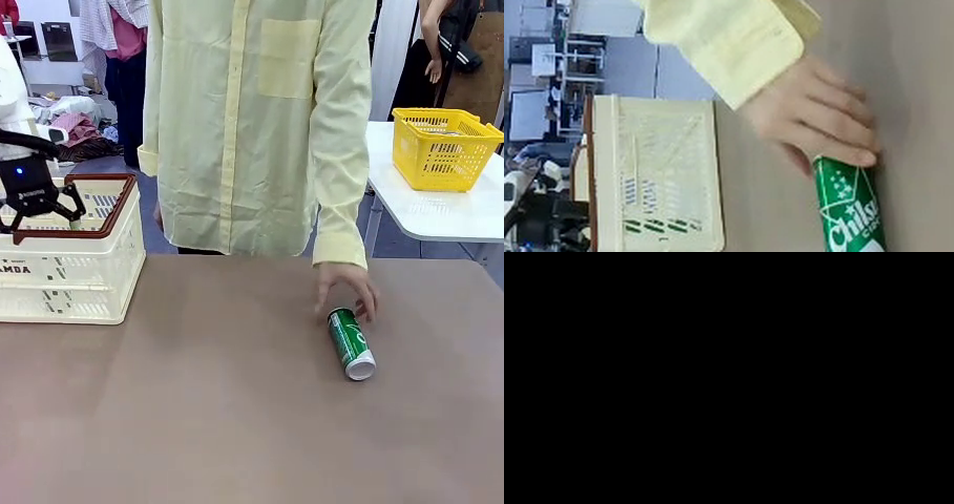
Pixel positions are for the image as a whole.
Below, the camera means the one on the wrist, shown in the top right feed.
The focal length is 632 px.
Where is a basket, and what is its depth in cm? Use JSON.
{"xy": [653, 185], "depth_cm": 96.0}
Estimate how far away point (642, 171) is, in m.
0.961
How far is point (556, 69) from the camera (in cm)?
515.3
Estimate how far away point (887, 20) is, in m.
0.545
